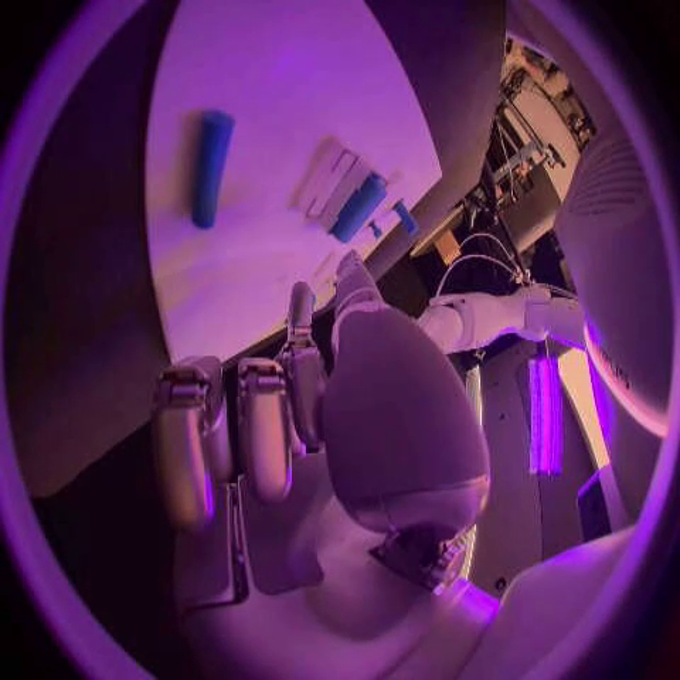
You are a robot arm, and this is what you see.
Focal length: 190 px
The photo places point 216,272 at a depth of 13.9 centimeters.
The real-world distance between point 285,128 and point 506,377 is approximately 286.8 centimeters.
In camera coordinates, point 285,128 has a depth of 8.1 centimeters.
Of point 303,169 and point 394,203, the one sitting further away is point 394,203.
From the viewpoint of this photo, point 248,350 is 36.5 centimeters away.
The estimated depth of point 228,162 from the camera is 7.7 centimeters.
